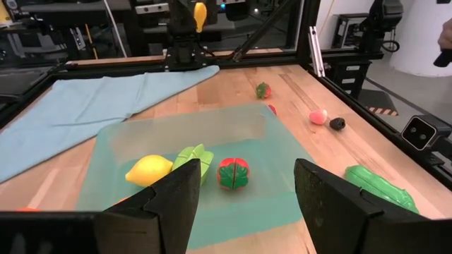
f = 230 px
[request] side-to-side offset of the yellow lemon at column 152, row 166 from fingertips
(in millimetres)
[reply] left 109mm
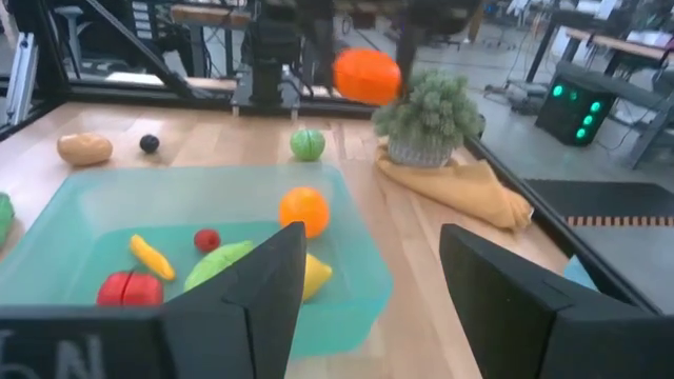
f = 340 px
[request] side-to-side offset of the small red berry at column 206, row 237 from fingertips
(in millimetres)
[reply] left 137mm
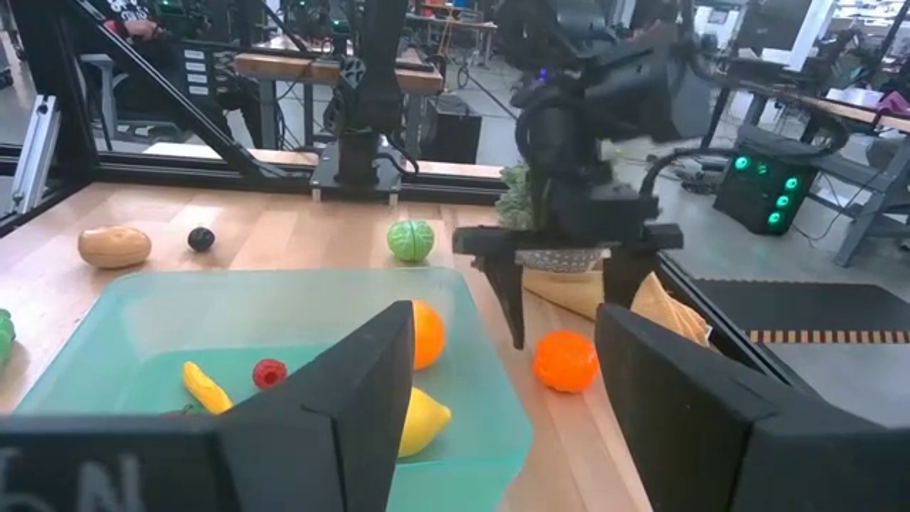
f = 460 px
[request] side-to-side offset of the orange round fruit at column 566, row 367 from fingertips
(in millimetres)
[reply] right 77mm
